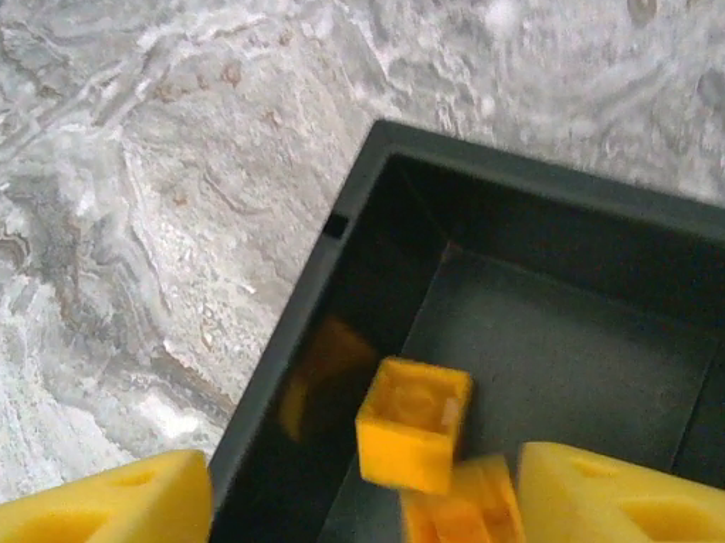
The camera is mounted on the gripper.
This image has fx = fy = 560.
the depth at the spot at x=264, y=403 in centimetres? Reply in plain English. -> By my estimate, the spot at x=264, y=403 is 14.8 centimeters from the camera.
How far apart are the small yellow brick at x=413, y=421 and the black bin at x=568, y=348 in real space, point to point in centimetres? Reply in plain English. -> Going straight from the small yellow brick at x=413, y=421 to the black bin at x=568, y=348 covers 6.1 centimeters.
So how far away from us is the small yellow brick at x=413, y=421 in this picture in centimetres? Reply in plain English. -> Along the camera's viewing axis, the small yellow brick at x=413, y=421 is 18.5 centimeters out.
From where this photo was taken, how far away is the black bin at x=568, y=348 in centimetres? Reply in plain English. -> The black bin at x=568, y=348 sits 19.6 centimeters from the camera.
Work out how far the spot at x=13, y=498 is from the camera's viewpoint. Report lengths in centimetres. Reply in plain English. -> The z-distance from the camera to the spot at x=13, y=498 is 26.8 centimeters.
I'm trying to tell which is farther from the camera, the spot at x=341, y=305 or the spot at x=43, y=528. Reply in plain English. -> Checking the spot at x=341, y=305 against the spot at x=43, y=528, the farther from the camera turns out to be the spot at x=341, y=305.
What's the as-the-crow-flies distance from the spot at x=13, y=498 to the spot at x=341, y=305 in centimetres? Reply in plain English. -> As the crow flies, the spot at x=13, y=498 to the spot at x=341, y=305 is 22.0 centimeters.
What's the distance to the spot at x=646, y=372 from the camera position in centimetres? Reply in plain English. -> The camera is separated from the spot at x=646, y=372 by 18.6 centimeters.
